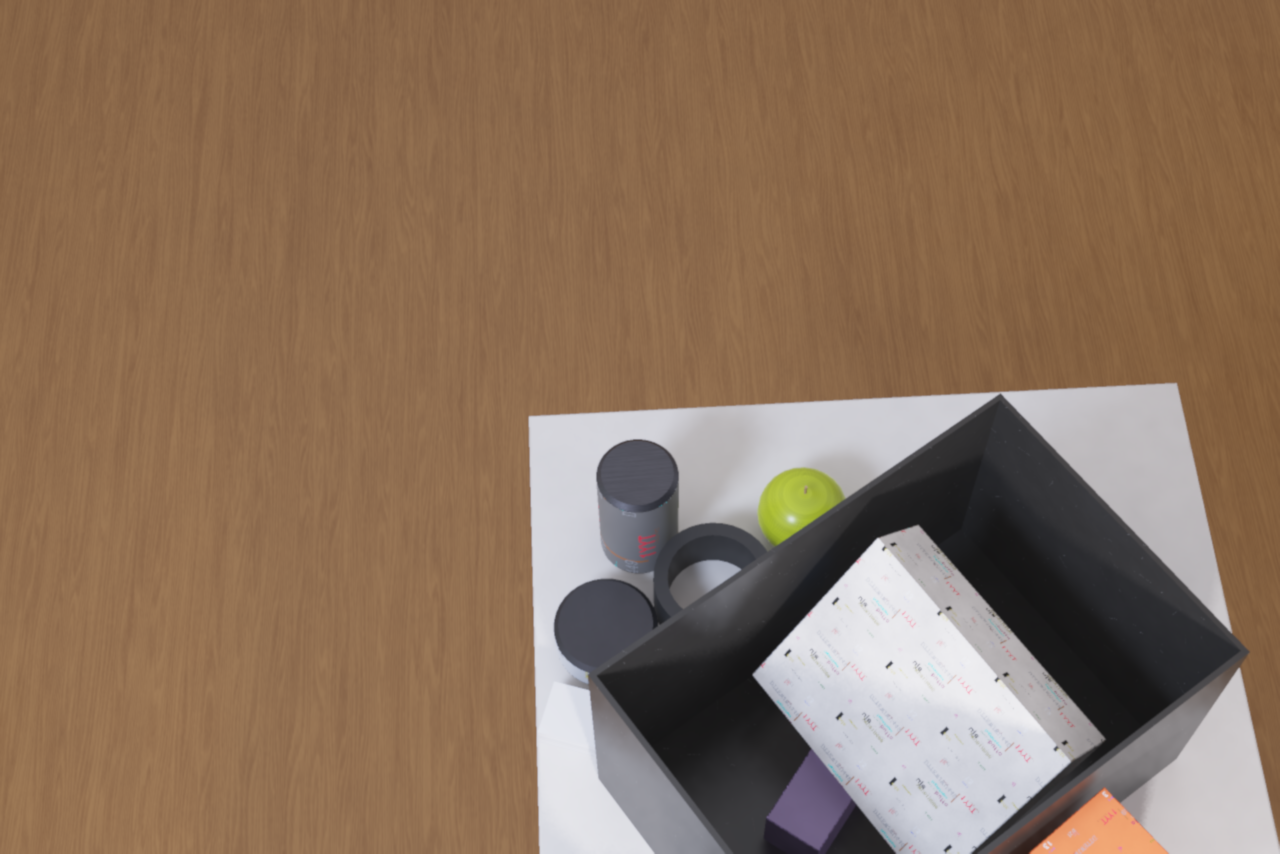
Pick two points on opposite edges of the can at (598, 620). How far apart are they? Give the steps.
Real span ~ 8.5 cm
Edges: (558, 654), (637, 589)
Apparent span = sqrt((637 - 558)**2 + (654 - 589)**2) = 102 px
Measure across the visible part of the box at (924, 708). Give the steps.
Real span ~ 21.0 cm
Edges: (825, 595), (1019, 817)
Apparent span = sqrt((1019 - 825)**2 + (817 - 595)**2) = 295 px
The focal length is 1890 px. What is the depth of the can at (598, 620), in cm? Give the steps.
Distance = focal length * real span / apparent span = 1890 * 8.5 / 102 = 157.5 cm
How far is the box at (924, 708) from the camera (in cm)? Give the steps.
Distance = focal length * real span / apparent span = 1890 * 21.0 / 295 = 134.5 cm
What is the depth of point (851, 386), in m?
2.505
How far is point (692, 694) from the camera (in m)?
1.479
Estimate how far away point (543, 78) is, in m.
2.770
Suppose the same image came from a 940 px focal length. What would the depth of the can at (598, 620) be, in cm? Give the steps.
Distance = focal length * real span / apparent span = 940 * 8.5 / 102 = 78.3 cm
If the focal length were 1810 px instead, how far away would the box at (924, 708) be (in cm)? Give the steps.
Distance = focal length * real span / apparent span = 1810 * 21.0 / 295 = 128.8 cm
